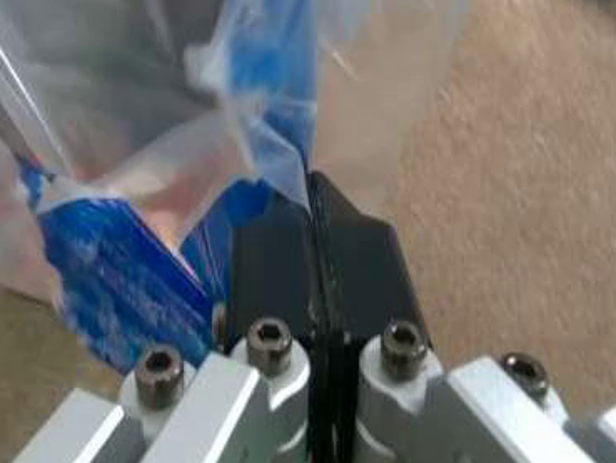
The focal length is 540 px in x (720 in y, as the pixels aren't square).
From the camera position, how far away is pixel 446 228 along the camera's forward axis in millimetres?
509

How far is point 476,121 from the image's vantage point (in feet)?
1.82

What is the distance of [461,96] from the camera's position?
0.56 meters

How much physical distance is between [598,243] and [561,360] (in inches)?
4.12

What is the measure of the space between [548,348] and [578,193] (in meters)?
0.13

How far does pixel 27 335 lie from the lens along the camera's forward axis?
411mm

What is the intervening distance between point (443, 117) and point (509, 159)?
7.1cm

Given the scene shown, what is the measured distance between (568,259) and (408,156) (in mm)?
162

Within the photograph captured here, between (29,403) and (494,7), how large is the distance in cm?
54.9

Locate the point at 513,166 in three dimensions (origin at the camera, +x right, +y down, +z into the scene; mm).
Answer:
(198, -48, 546)

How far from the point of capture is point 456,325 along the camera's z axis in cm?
47.7

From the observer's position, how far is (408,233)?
0.50 m

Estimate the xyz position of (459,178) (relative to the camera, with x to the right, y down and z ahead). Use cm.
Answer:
(14.3, -3.8, 53.0)

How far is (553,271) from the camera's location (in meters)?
0.51

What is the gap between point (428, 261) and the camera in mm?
494

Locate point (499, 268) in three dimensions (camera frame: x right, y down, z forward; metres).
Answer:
(0.171, 0.025, 0.504)

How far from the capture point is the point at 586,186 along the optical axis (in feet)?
1.82

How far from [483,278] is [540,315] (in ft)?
0.17
